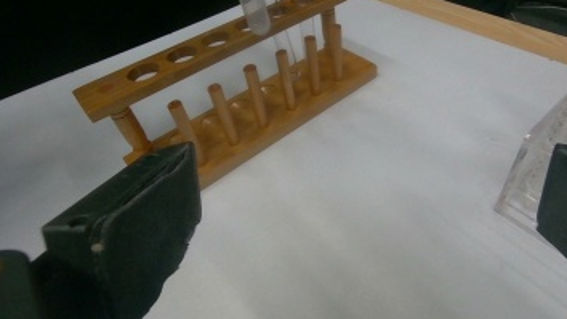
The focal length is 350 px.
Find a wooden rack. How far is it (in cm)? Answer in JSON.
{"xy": [247, 121], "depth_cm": 30.8}
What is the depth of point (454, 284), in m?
0.209
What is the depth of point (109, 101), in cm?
22.4
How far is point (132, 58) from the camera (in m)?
0.434
